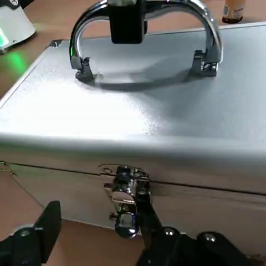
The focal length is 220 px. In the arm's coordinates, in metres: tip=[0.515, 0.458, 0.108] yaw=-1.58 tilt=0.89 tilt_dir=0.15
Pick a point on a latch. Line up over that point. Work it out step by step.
Latch: at (126, 194)
Where the gripper would land: (124, 249)
Offset right in the picture ≈ 0.022 m
Offset up in the picture ≈ -0.002 m
Picture right, in the arm's axes = (cos(yaw), sin(yaw)) = (cos(-1.58), sin(-1.58)) = (-0.009, -1.000)
Picture up, in the arm's axes = (-sin(yaw), cos(yaw)) = (1.000, -0.009)
Move = offset right × picture right + offset up × picture up = 0.022 × (-0.009, -1.000) + (-0.002) × (1.000, -0.009) = (-0.002, -0.022) m
New position = tip + move = (0.515, 0.458) + (-0.002, -0.022) = (0.513, 0.436) m
Distance to move = √((-0.002)² + (-0.022)²) = 0.022 m
Already lined up (within 0.02 m)? 0.022 ≥ 0.02, so no
